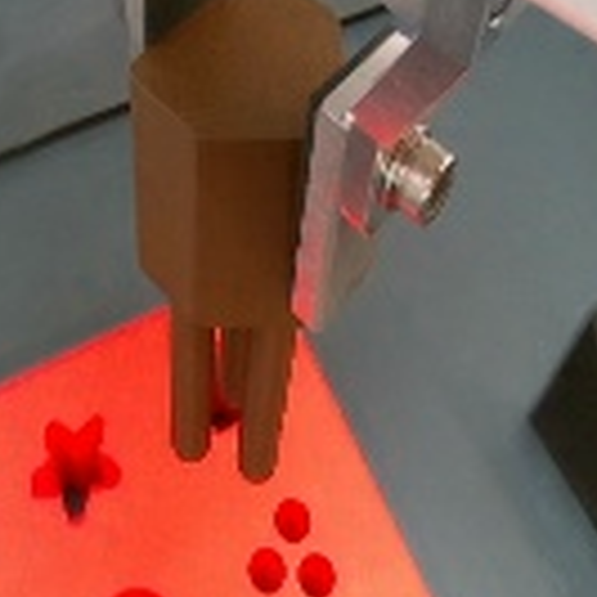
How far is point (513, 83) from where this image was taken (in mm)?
511

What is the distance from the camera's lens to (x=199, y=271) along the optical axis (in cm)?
14.2

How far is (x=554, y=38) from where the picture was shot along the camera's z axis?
1.762ft

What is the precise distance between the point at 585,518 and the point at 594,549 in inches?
0.49

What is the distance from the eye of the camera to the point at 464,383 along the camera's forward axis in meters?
0.395

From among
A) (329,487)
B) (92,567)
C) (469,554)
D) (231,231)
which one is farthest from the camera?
(469,554)

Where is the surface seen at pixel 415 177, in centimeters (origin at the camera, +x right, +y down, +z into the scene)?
(1.8, -1.4, 11.4)

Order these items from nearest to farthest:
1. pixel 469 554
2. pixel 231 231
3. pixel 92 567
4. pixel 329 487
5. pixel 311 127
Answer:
1. pixel 311 127
2. pixel 231 231
3. pixel 92 567
4. pixel 329 487
5. pixel 469 554

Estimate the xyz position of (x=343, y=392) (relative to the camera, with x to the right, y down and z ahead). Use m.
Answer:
(0.023, 0.038, 0.383)

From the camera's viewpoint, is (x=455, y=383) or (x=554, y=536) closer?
(x=554, y=536)

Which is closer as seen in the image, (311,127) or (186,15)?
(311,127)

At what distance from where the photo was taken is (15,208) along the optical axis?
41.1cm

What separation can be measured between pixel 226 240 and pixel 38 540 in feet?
0.602

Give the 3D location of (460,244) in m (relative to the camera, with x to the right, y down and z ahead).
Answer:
(0.095, -0.023, 0.439)

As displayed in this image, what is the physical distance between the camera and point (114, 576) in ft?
0.891

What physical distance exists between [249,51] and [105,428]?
196 millimetres

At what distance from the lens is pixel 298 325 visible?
163 millimetres

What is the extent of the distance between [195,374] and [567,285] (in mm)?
316

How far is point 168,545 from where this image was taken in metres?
0.280

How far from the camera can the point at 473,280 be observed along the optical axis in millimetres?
428

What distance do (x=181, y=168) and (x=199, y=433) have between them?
0.249 ft

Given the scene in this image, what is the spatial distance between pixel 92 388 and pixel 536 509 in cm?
22.4

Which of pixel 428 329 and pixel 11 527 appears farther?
pixel 428 329
